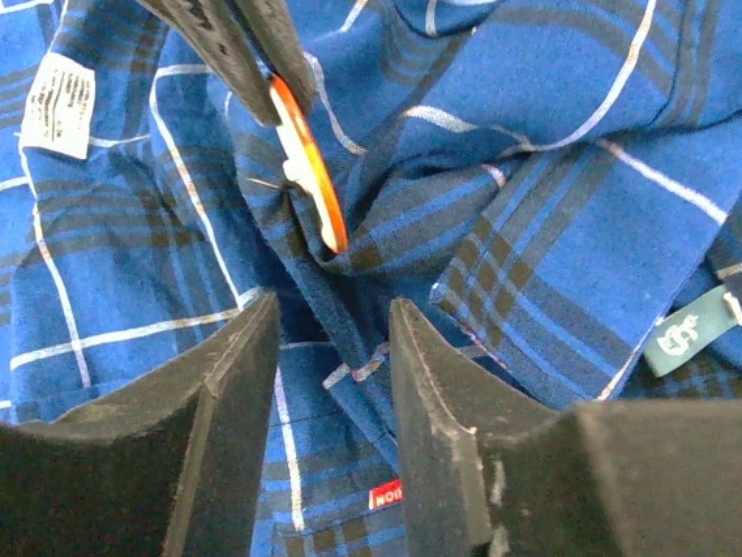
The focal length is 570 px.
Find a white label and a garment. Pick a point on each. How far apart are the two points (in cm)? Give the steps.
White label: at (64, 88), depth ≈ 25.4 cm
Garment: at (579, 175), depth ≈ 16.0 cm
Offset in the image plane ≈ 20.1 cm
Depth offset = 25.4 - 16.0 = 9.4 cm
Straight-line distance = √(offset in the image plane² + depth offset²) = √(20.1² + 9.4²) = 22.2 cm
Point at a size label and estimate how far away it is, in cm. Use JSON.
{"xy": [386, 495], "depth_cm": 19.0}
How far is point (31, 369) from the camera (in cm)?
21.7
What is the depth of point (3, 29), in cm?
30.4
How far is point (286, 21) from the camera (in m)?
0.11
